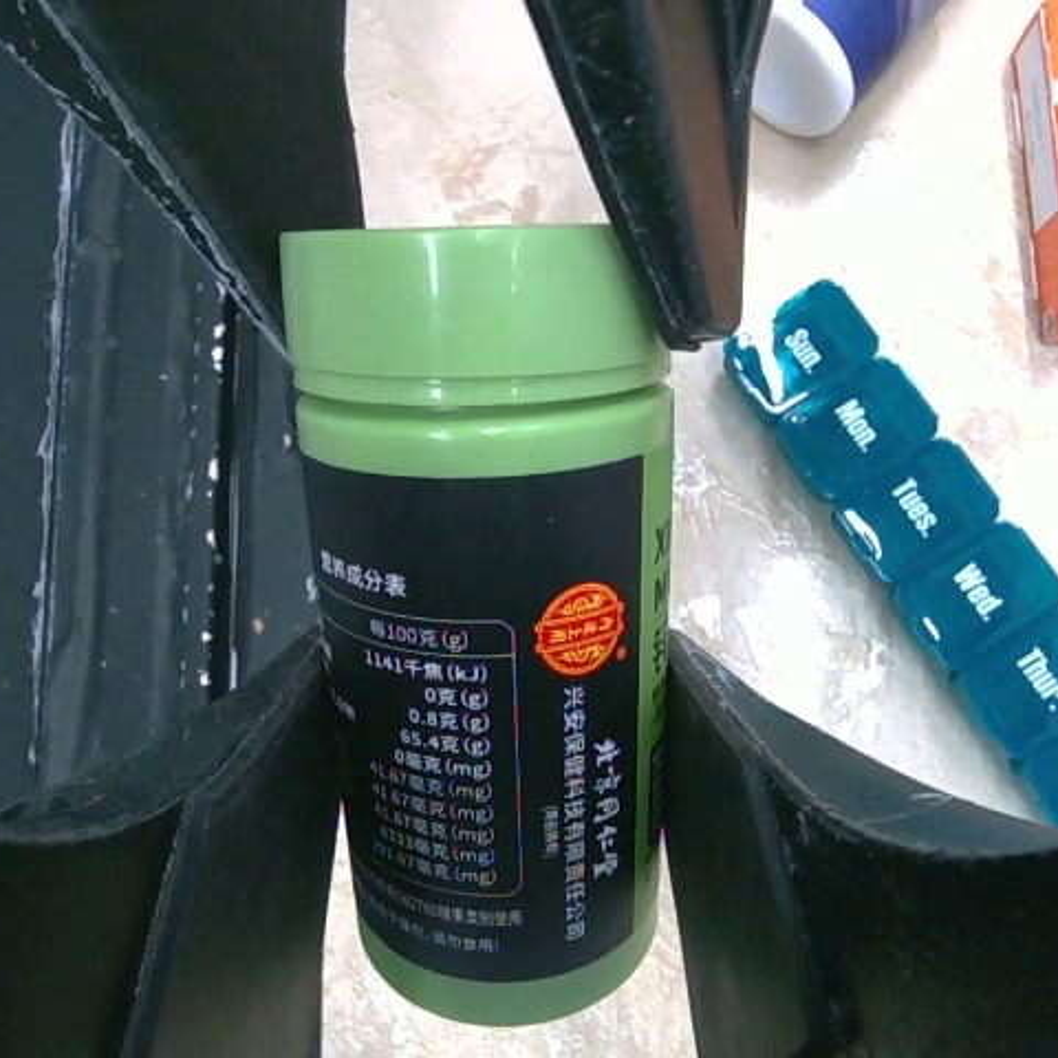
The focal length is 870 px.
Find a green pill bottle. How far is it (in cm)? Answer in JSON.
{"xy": [486, 408], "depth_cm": 9.3}
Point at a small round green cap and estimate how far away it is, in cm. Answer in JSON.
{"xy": [433, 318], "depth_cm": 8.9}
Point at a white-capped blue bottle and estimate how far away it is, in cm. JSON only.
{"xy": [829, 49], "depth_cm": 24.1}
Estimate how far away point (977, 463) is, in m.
0.265
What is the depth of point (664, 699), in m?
0.123
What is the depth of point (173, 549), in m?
0.298
